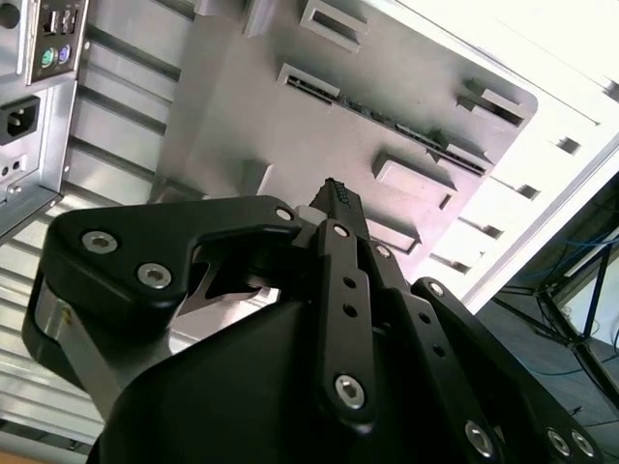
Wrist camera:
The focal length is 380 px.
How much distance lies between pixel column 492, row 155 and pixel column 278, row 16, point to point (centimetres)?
From pixel column 492, row 155 to pixel column 278, row 16 it is 16.5 cm.
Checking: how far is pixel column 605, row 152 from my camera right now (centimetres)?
The range from the camera to pixel column 605, row 152 is 26.0 cm.
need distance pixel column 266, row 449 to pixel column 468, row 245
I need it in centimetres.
Pixel column 266, row 449 and pixel column 468, row 245 sit about 28.2 cm from each other.
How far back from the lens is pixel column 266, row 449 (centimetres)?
Along the camera's viewing axis, pixel column 266, row 449 is 5.8 cm out.
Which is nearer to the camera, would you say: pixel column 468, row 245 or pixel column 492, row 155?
Between pixel column 468, row 245 and pixel column 492, row 155, the one closer to the camera is pixel column 492, row 155.
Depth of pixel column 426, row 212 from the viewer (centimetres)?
The camera is separated from pixel column 426, row 212 by 28.3 cm.
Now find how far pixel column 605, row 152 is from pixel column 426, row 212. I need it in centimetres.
The vector from pixel column 426, row 212 to pixel column 605, row 152 has a length of 12.6 cm.
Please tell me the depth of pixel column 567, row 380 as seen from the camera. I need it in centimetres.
Seen from the camera, pixel column 567, row 380 lies at a depth of 163.9 cm.
